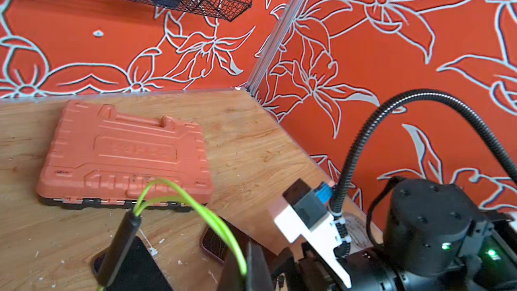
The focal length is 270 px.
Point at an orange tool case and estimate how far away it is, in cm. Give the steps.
Position in the image: (110, 150)
Endpoints: (48, 151), (210, 171)
Span in pixels = sqrt((210 - 48)^2 + (171 - 151)^2) = 163 px
Actual span: about 26.4 cm
Distance = focal length * actual span / span in pixels = 270 * 26.4 / 163 = 43.7 cm
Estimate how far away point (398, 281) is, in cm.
24.9
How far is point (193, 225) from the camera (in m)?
0.485
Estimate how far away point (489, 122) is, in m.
0.615
